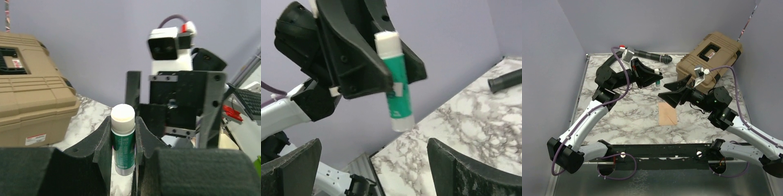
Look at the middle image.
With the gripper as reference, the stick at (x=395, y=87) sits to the right.
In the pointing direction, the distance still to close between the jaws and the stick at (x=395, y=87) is 27mm.
